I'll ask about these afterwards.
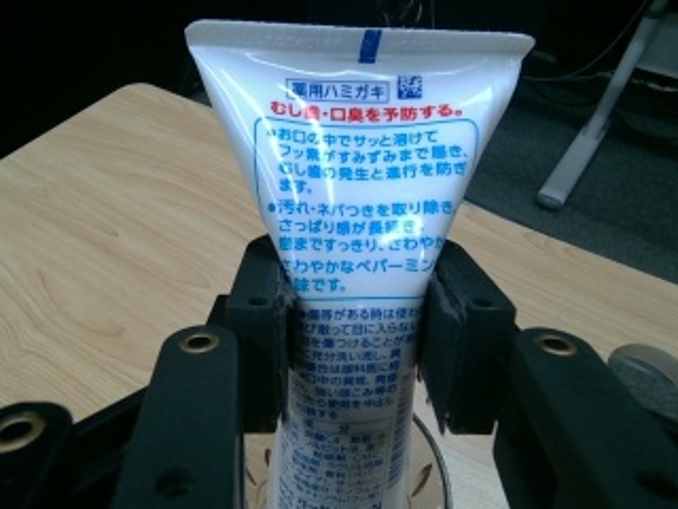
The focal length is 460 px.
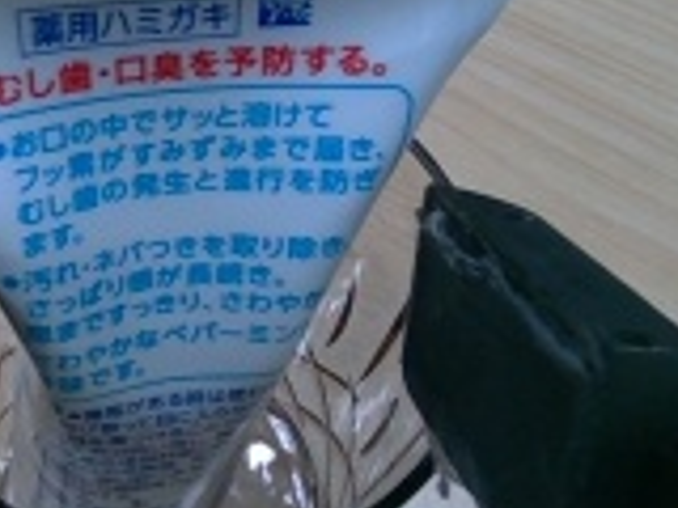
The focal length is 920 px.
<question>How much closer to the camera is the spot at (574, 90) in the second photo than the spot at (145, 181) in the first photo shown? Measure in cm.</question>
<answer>11.5 cm.</answer>
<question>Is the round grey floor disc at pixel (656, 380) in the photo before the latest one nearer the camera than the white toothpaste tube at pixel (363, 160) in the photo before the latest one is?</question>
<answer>No.</answer>
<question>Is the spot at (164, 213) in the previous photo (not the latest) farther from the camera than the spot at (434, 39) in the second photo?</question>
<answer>Yes.</answer>
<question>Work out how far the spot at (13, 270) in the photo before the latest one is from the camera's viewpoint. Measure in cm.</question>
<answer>Approx. 33.2 cm.</answer>
